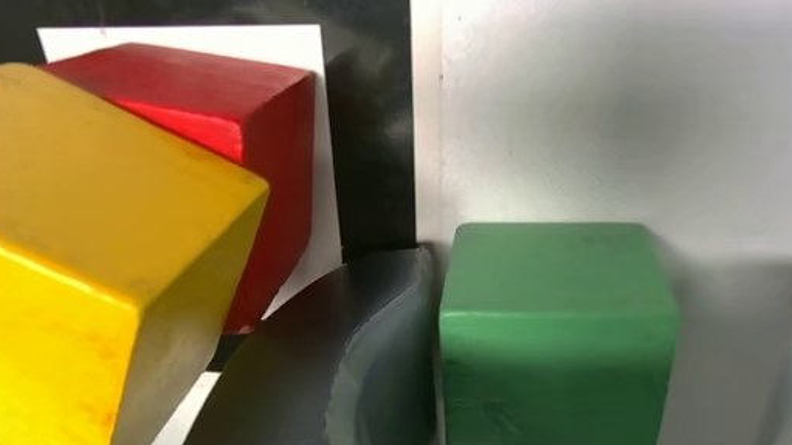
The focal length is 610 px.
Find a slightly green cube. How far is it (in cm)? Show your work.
Position in the image: (560, 321)
Endpoints: (442, 353), (673, 353)
Size in the image = 673 - 442 = 231 px
Real size ~ 3.9 cm
Distance from the camera = focal length * real size / size in the image = 610 * 3.9 / 231 = 10.3 cm
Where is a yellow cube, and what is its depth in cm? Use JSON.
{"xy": [92, 236], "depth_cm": 6.5}
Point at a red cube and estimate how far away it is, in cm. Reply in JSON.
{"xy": [247, 109], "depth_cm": 9.6}
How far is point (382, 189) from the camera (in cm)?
13.5
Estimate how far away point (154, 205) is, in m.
0.074
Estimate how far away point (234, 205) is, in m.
0.083
